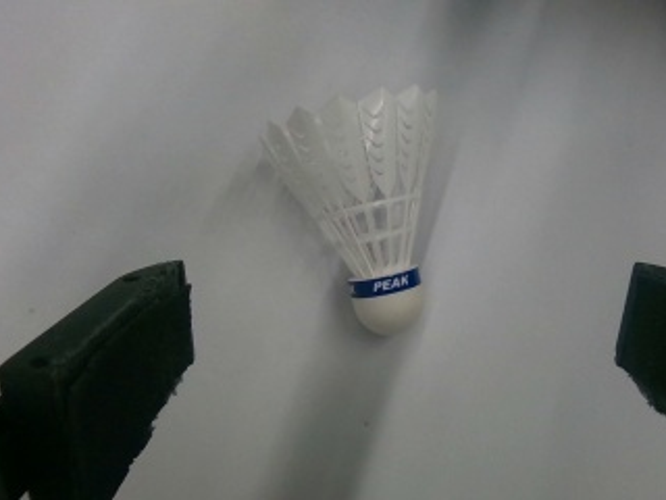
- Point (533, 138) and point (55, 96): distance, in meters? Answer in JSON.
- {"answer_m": 0.202}
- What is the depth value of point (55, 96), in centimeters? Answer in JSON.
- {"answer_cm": 18.9}
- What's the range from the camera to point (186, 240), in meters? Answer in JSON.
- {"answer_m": 0.176}
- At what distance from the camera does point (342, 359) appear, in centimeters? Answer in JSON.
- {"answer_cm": 16.8}
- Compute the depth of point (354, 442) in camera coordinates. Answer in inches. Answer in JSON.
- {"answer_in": 6.3}
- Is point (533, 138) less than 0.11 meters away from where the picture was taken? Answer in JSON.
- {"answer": false}
